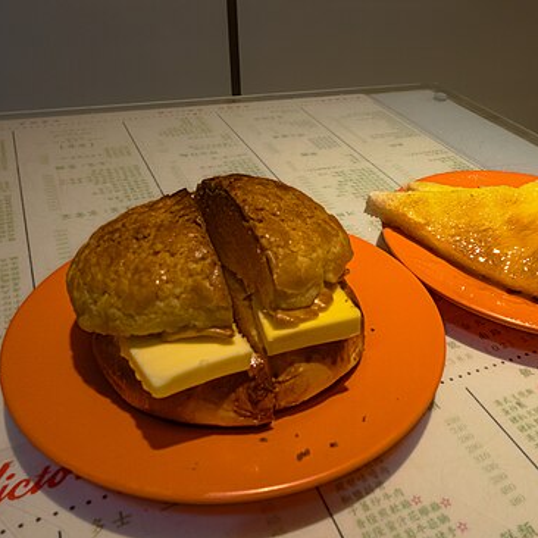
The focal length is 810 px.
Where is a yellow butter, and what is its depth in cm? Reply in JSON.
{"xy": [184, 360], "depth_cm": 31.2}
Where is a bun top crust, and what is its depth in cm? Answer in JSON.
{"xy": [150, 272], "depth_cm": 32.3}
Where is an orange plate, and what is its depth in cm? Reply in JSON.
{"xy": [225, 454], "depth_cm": 30.9}
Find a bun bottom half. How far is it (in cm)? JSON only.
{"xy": [237, 387], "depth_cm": 31.8}
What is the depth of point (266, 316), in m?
0.334
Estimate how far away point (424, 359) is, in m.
0.357
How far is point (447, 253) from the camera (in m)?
0.447
